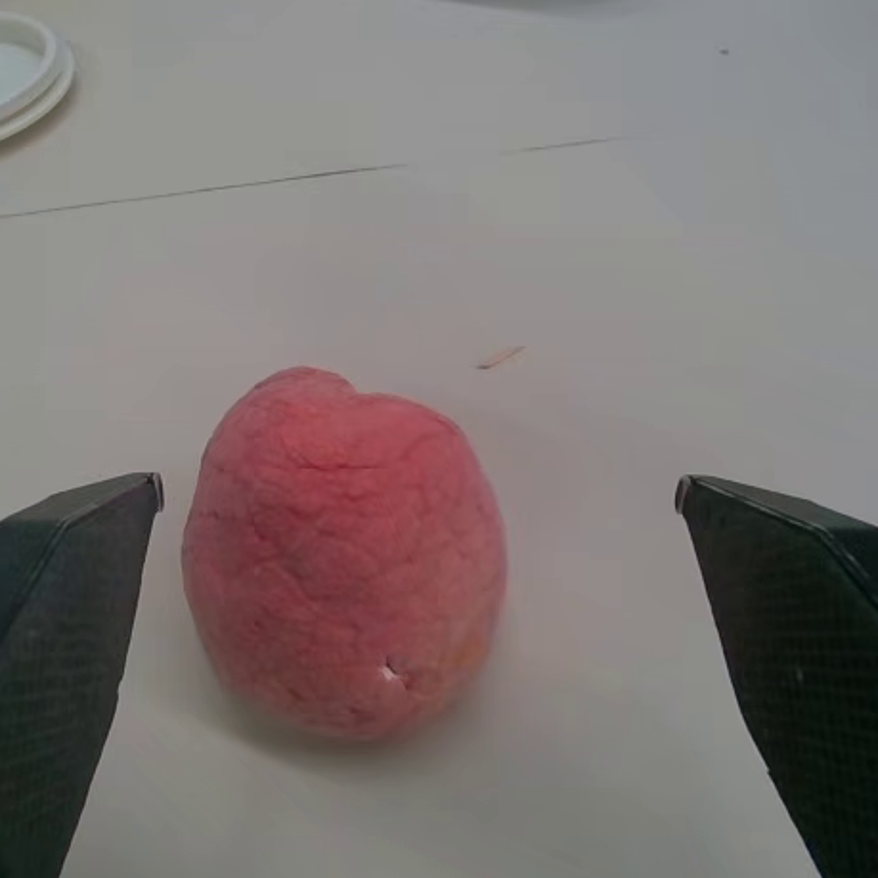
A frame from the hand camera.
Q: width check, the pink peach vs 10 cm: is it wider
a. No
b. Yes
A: a
